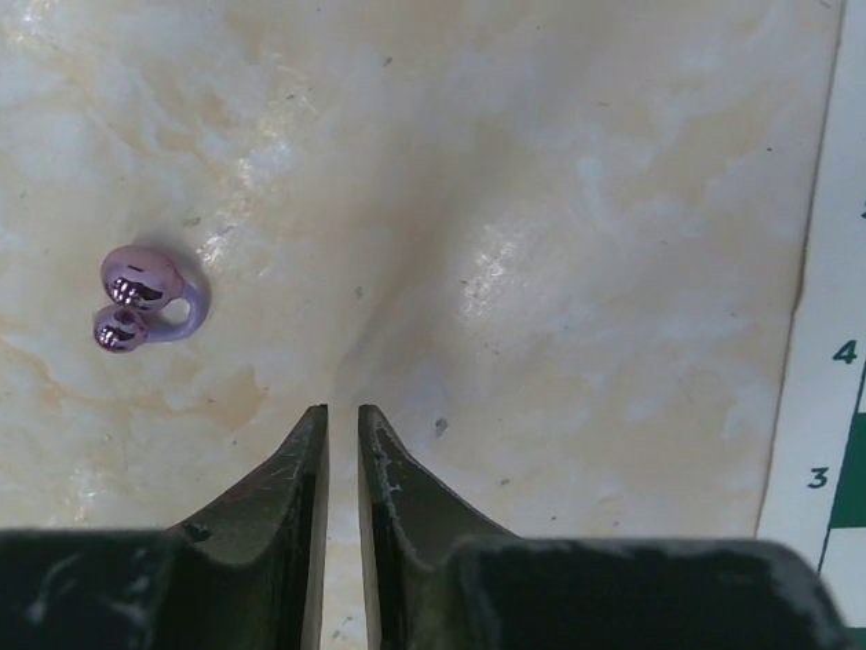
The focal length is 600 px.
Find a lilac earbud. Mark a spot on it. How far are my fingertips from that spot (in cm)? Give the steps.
Where the fingertips would meet: at (343, 417), depth ≈ 14.9 cm
Lilac earbud: at (146, 282), depth ≈ 14.3 cm
Forward = object depth − fingertip depth = 14.3 − 14.9 = -0.6 cm
Right of the fingertips ≈ -4.7 cm
Down from the fingertips ≈ -3.3 cm
Straight-line distance = √(forward² + right² + down²) = √((-0.6)² + (-4.7)² + (-3.3)²) = 5.8 cm
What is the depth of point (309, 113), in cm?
13.8
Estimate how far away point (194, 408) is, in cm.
16.7
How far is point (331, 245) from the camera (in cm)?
14.9
